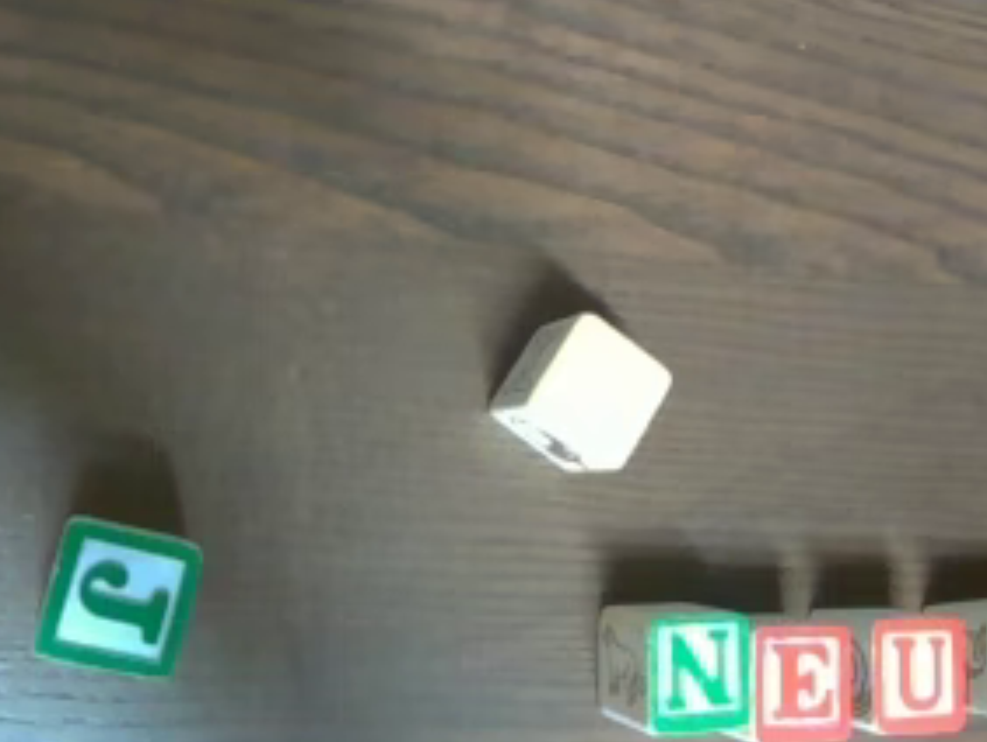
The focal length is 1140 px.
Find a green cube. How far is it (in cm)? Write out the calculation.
Position in the image: (124, 579)
Edge pixels: (104, 665), (138, 529)
Span in pixels = sqrt((138 - 104)^2 + (665 - 529)^2) = 140 px
Actual span: about 3.0 cm
Depth = focal length * actual span / span in pixels = 1140 * 3.0 / 140 = 24.4 cm
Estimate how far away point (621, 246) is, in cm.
32.9
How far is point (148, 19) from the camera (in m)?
0.294
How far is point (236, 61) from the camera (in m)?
0.300
